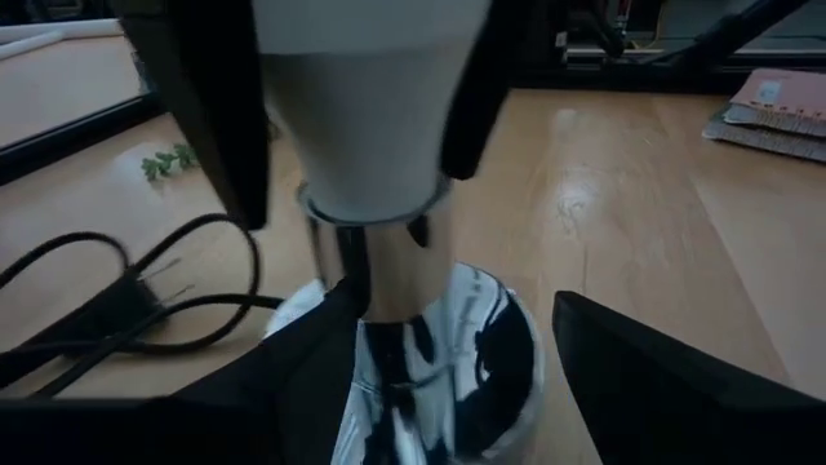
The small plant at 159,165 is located 12 inches from the end effector's fingertips.
